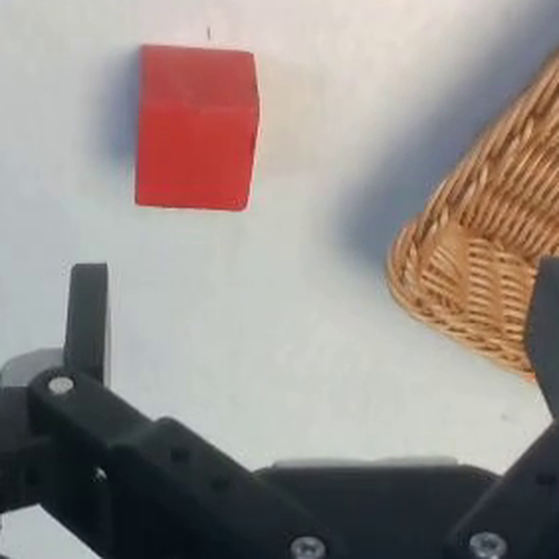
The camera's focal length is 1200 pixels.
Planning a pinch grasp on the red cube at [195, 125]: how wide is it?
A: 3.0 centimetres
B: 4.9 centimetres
B
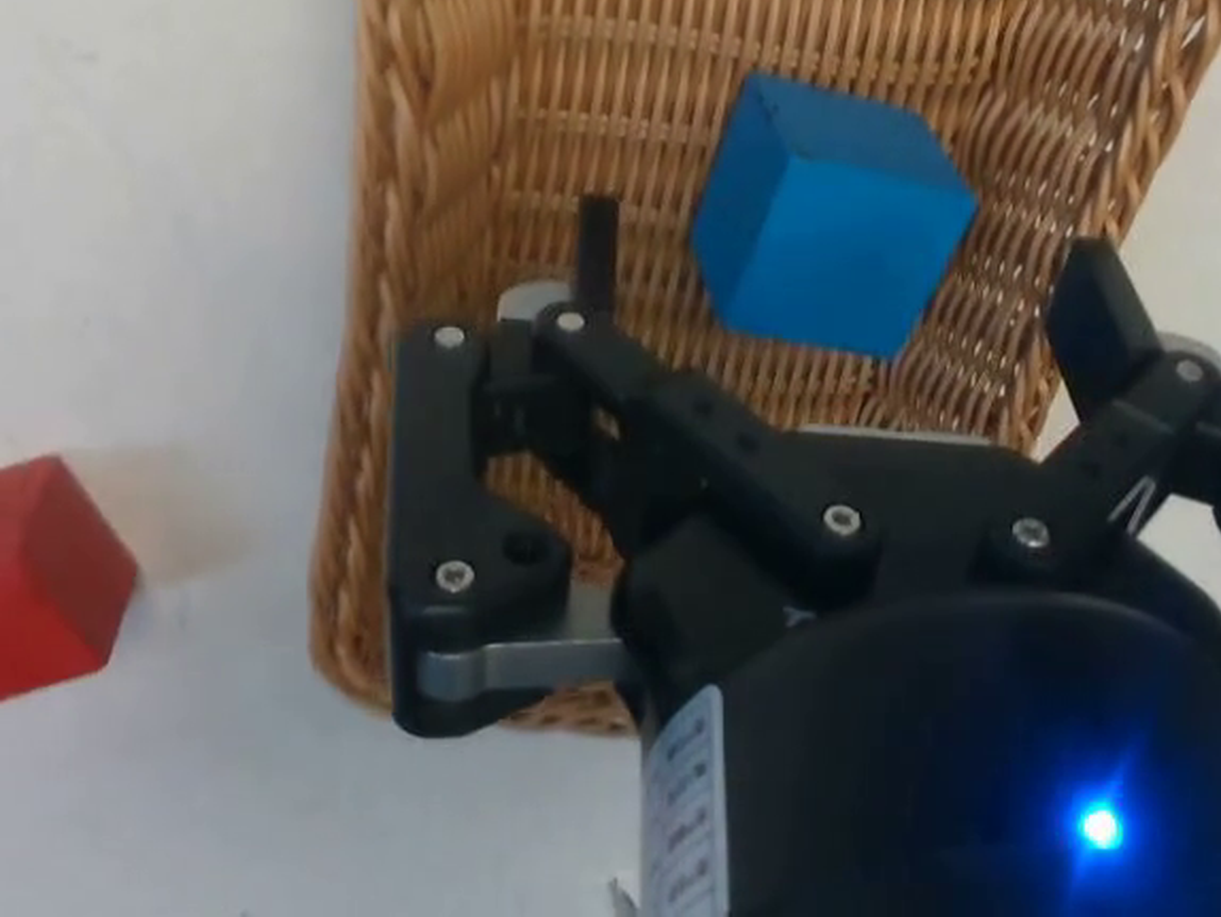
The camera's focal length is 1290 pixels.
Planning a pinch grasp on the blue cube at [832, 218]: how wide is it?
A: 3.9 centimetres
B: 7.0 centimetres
B
